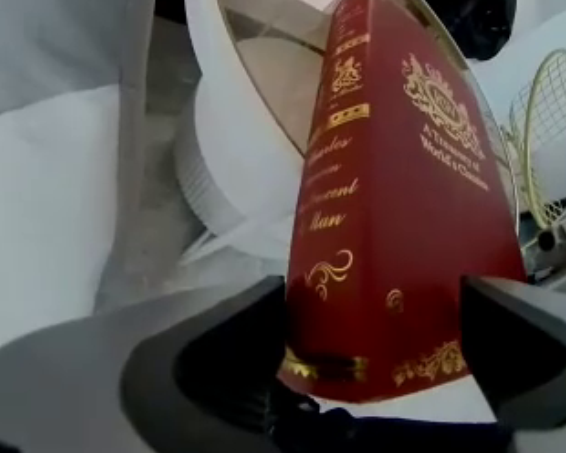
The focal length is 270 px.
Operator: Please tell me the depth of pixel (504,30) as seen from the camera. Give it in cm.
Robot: 49.5 cm.
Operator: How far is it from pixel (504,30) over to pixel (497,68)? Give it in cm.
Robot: 28.1 cm.
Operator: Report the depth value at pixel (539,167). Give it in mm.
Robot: 1229 mm.
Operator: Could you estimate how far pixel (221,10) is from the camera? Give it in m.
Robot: 0.138 m.
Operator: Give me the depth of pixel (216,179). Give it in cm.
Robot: 40.0 cm.
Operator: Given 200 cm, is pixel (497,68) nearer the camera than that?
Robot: Yes.
